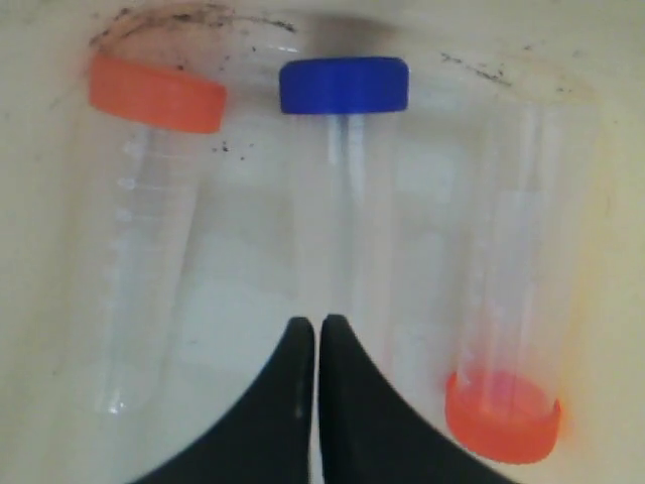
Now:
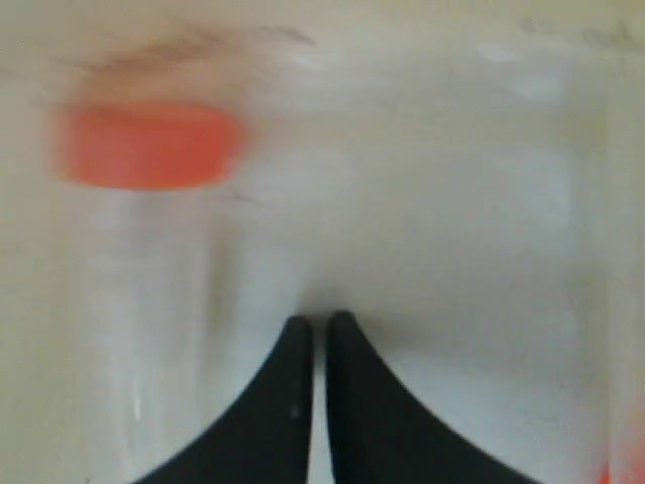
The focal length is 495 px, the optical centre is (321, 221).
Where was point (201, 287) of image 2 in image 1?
[120, 236]
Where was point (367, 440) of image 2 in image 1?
on the gripper
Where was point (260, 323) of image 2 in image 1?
[172, 263]
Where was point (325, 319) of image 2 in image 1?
on the gripper
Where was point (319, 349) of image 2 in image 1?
on the gripper
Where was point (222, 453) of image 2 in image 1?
on the gripper
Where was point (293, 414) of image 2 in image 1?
on the gripper
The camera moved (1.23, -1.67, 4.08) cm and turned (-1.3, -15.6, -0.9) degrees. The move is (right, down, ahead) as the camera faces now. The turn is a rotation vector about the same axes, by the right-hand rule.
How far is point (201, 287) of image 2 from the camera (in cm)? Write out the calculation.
In image 1: (120, 236)
Lens distortion: small
With the camera's turn undone = (120, 236) rotated by (1.3, 15.6, 0.9) degrees = (265, 222)
Parallax in y = 222 − 287 = -65 px
Pixels from centre = 222 − 221 = 1 px
Depth = (focal length × move down − pixels from centre × move ahead) ÷ parallax = (495 × (-1.67) − 1 × 4.08) ÷ (-65) = (-826.65 − 4.08) ÷ (-65) = -830.73 ÷ (-65) = 12.8 cm
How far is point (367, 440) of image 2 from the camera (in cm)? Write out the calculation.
In image 1: it moves with the camera, so can't triangulate
Depth by eye ≈ 6.9 cm
